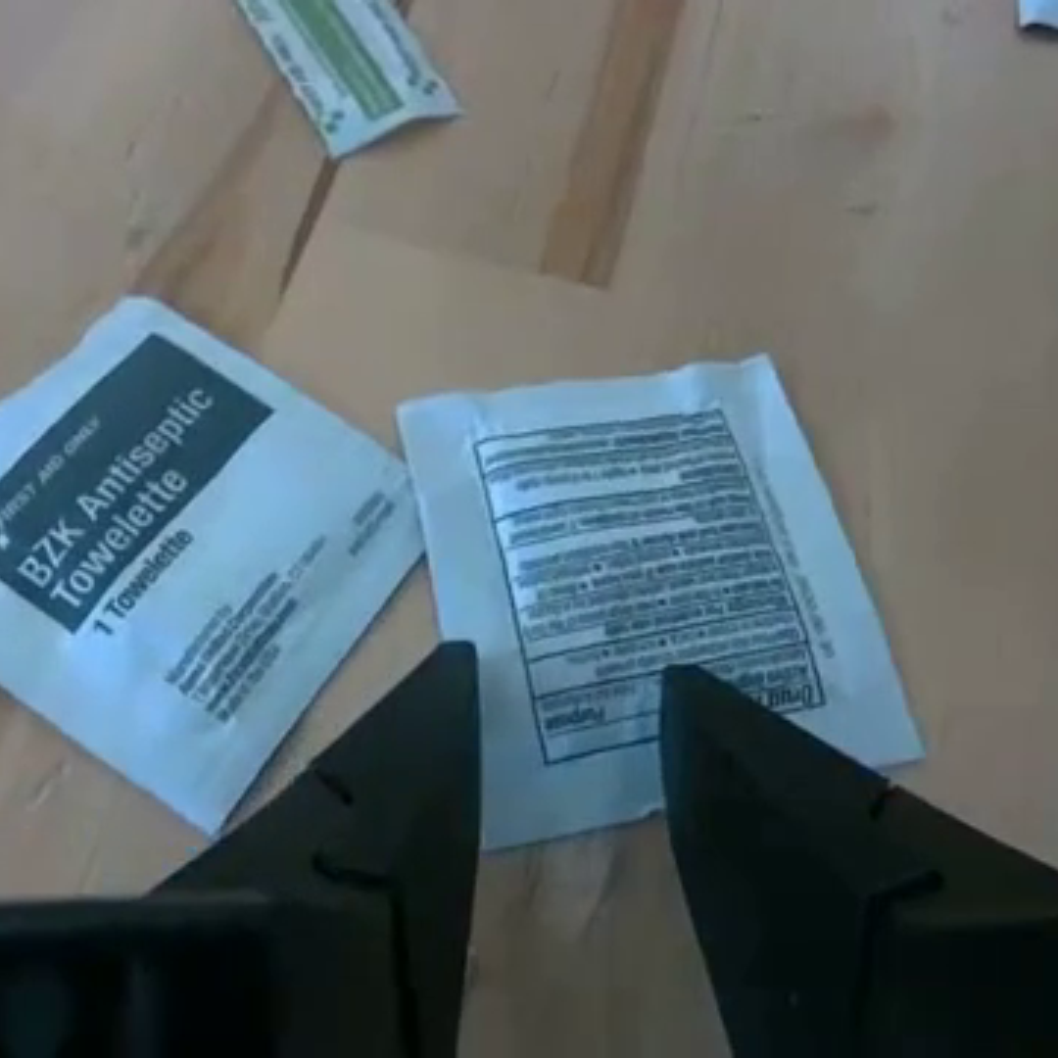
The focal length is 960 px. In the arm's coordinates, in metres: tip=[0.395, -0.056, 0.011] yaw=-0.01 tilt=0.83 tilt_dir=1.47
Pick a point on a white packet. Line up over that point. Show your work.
White packet: at (659, 589)
Going straight down, the gripper lands at: (573, 706)
Error right in the picture ≈ 0.011 m
Error up in the picture ≈ 0.014 m
Picture right, in the arm's axes = (cos(yaw), sin(yaw)) = (cos(-0.01), sin(-0.01)) = (1.000, -0.010)
Picture up, in the arm's axes = (-sin(yaw), cos(yaw)) = (0.010, 1.000)
Move = error right × picture right + error up × picture up = 0.011 × (1.000, -0.010) + 0.014 × (0.010, 1.000) = (0.011, 0.014) m
Target = tip + move = (0.395, -0.056) + (0.011, 0.014) = (0.406, -0.042) m
Distance to move = √(0.011² + 0.014²) = 0.018 m
Lined up before moving (within 0.02 m)? 0.018 < 0.02, so yes
